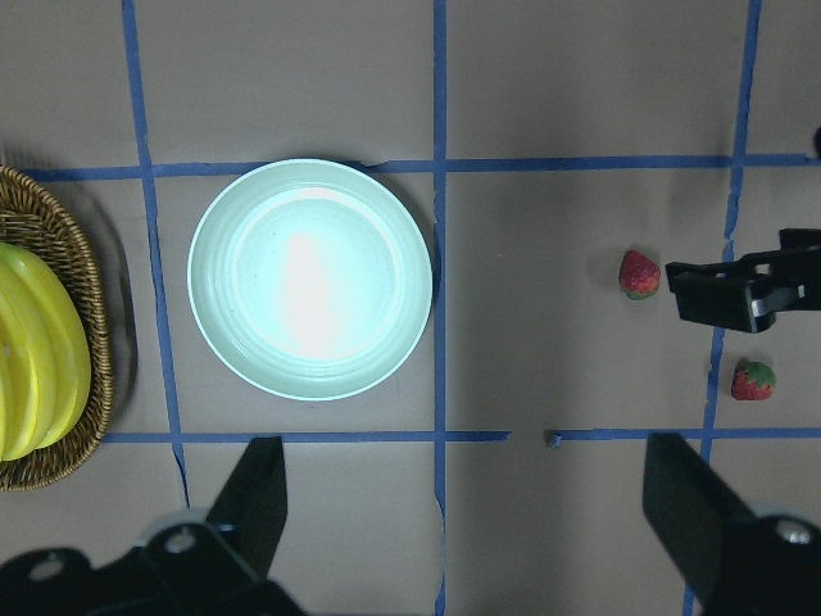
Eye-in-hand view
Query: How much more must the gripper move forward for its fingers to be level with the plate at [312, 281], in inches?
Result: 13.4
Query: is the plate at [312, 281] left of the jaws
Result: yes
